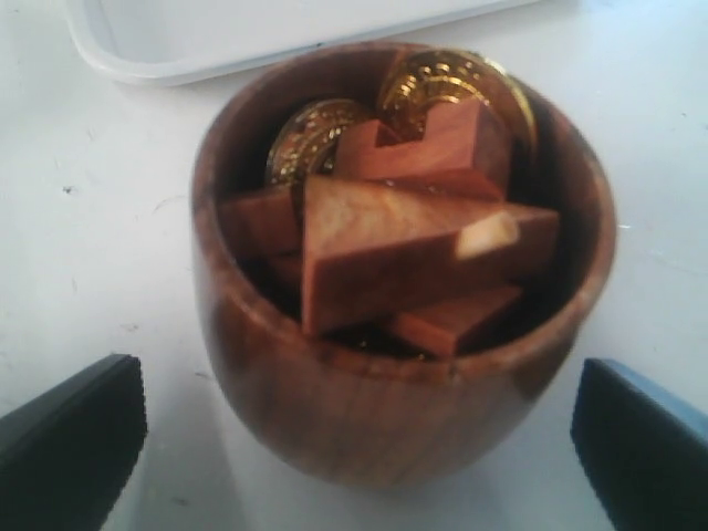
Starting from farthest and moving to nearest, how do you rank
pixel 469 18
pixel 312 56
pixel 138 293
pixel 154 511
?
pixel 469 18 → pixel 138 293 → pixel 154 511 → pixel 312 56

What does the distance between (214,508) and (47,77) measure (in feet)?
0.519

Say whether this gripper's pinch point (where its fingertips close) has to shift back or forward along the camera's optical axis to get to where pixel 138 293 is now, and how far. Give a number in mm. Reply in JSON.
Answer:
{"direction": "forward", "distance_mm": 33}

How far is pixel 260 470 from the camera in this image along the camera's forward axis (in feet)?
0.427

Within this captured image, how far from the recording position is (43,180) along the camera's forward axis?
0.171 meters

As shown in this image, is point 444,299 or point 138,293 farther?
point 138,293

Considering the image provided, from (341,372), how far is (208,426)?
80 millimetres

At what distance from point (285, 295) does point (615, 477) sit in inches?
2.81

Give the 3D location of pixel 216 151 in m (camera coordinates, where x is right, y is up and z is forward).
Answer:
(-0.022, 0.014, 0.086)

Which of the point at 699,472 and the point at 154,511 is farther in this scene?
the point at 154,511

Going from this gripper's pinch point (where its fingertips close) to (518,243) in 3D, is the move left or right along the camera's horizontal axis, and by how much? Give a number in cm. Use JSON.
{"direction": "right", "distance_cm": 2.4}

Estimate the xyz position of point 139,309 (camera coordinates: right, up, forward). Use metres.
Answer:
(-0.058, -0.019, 0.150)

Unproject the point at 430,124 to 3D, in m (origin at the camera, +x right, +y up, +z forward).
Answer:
(0.014, 0.020, 0.095)

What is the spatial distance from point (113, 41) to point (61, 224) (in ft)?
0.263

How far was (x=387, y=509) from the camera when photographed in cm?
12.8

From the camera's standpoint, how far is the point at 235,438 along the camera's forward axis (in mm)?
133

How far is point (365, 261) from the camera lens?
7.0 cm

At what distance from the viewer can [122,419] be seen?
10.8 centimetres

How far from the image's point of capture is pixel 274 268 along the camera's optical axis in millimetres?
92

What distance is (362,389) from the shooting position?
70 millimetres

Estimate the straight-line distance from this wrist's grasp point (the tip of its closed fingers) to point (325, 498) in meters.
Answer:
0.031

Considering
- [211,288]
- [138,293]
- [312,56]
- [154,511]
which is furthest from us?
[138,293]

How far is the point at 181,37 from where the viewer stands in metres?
0.211

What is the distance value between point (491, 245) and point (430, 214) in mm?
12

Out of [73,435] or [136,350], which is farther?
[136,350]

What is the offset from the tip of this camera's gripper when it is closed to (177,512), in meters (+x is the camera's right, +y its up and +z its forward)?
(-0.041, -0.029, 0.004)
